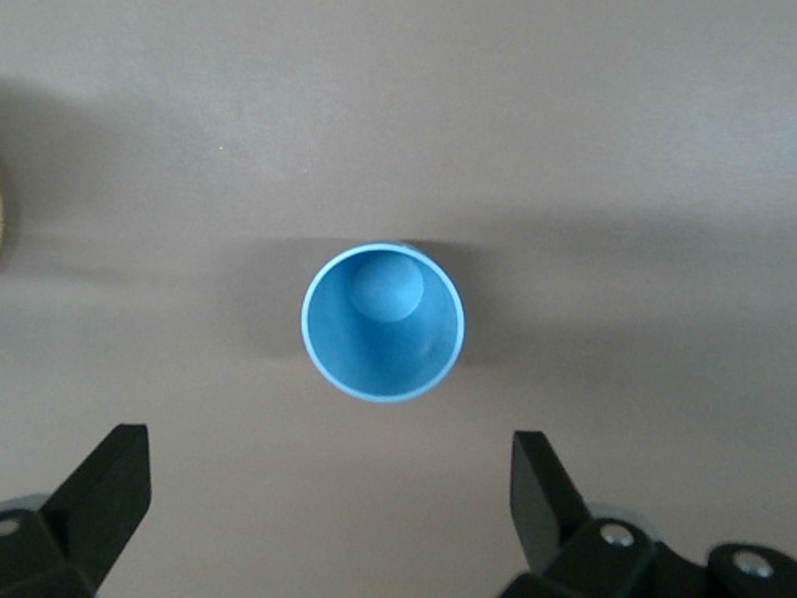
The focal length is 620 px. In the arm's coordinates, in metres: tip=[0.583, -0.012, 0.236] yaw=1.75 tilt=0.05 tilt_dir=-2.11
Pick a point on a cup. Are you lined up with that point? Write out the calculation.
Cup: pixel (381, 311)
Where the gripper would land: (369, 307)
Offset right in the image ≈ 0.008 m
Offset up in the image ≈ -0.002 m
Image right, in the arm's axes = (cos(yaw), sin(yaw)) = (cos(1.75), sin(1.75)) = (-0.178, 0.984)
Image up, in the arm's axes = (-sin(yaw), cos(yaw)) = (-0.984, -0.178)
Move = offset right × image right + offset up × image up = 0.008 × (-0.178, 0.984) + (-0.002) × (-0.984, -0.178) = (0.001, 0.008) m
Goal = tip + move = (0.583, -0.012) + (0.001, 0.008) = (0.584, -0.004) m
Distance to move = √(0.001² + 0.008²) = 0.008 m
Lined up (within 0.02 m)? 0.008 < 0.02, so yes
